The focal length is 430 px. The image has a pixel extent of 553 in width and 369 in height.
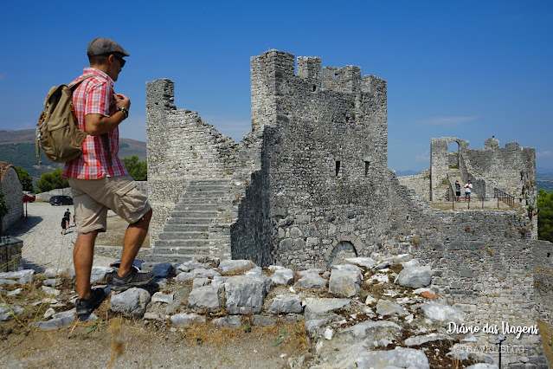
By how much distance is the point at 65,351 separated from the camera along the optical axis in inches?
174

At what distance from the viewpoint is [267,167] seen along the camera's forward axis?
1273 cm

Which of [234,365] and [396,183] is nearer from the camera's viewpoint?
[234,365]

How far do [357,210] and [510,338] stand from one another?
6809 millimetres

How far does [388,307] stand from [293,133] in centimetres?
929

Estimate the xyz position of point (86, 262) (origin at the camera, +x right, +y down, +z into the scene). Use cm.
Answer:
(-206, 84, 464)

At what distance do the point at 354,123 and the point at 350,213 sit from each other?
3.44m

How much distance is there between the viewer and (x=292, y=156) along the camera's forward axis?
13766 millimetres

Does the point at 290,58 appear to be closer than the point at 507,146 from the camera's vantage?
Yes

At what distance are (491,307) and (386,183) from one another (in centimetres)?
611

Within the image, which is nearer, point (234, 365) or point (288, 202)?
point (234, 365)

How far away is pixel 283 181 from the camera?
13.4 m

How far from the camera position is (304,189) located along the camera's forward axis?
46.5 feet

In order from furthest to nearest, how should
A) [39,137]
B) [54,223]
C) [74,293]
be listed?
[54,223]
[74,293]
[39,137]

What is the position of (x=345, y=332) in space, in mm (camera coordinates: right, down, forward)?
(725, 1546, 4484)

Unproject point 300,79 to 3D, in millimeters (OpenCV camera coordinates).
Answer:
(796, -3453, 14055)

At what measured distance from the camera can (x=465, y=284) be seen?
1594cm

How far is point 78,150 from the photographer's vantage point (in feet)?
14.5

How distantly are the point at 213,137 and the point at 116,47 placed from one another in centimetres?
818

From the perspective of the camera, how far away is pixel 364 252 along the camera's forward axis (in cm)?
1672

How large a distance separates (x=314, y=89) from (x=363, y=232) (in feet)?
19.3

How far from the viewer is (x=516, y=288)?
15.7m

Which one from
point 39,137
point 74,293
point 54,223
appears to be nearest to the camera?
point 39,137
